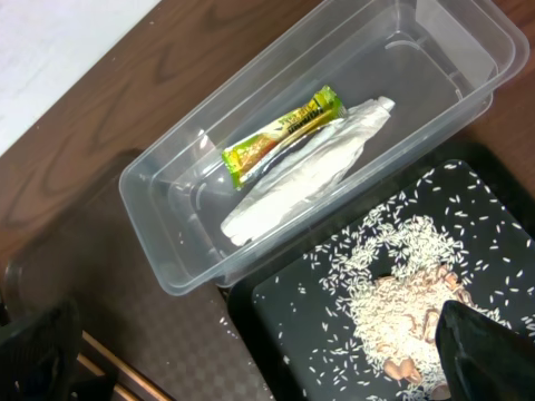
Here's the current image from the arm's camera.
1. how far ahead of the gripper tips is the white wrapper near x=308, y=173 along its axis
(Unit: centimetres) Round it. Number only.
26
2. how far ahead of the gripper tips is the yellow-green wrapper near x=280, y=134 along its axis
(Unit: centimetres) Round it. Number only.
29
3. Within 3.9 centimetres, is the end effector aimed at the white wrapper near x=308, y=173?
no
4. Left or right: where is the yellow-green wrapper near x=280, y=134 relative to the jaws?
right
